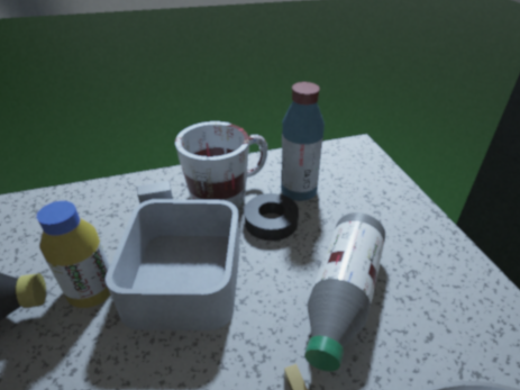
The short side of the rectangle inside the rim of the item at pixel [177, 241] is 3.8 inches.
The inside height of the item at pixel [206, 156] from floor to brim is 3.2 inches.
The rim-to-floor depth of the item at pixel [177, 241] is 1.9 inches.
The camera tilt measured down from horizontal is 38 deg.
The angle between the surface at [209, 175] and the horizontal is 86 deg.
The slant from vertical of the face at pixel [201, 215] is 0 deg.
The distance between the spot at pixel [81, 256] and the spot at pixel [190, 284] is 4.1 inches.
